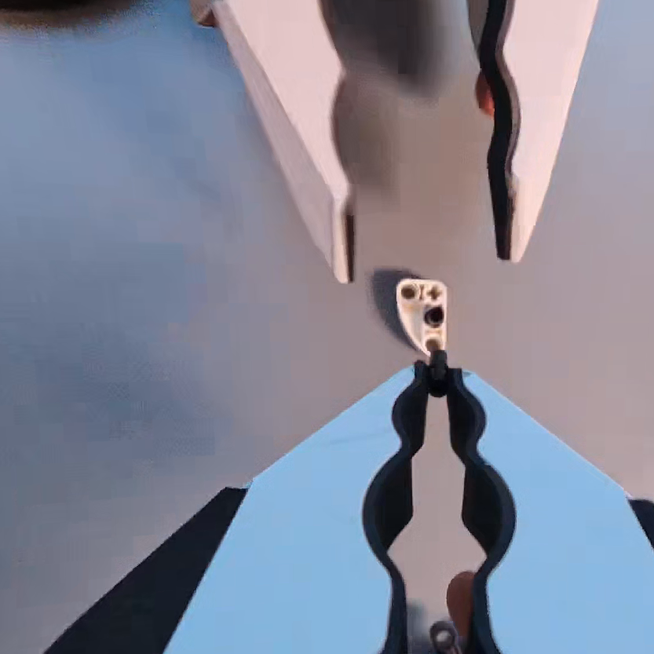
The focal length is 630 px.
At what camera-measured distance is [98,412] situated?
208 mm

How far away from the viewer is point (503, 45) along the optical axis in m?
0.144

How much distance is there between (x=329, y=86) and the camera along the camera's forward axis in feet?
0.484

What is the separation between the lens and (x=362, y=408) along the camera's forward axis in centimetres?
11.5

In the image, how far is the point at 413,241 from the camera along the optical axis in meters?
0.208
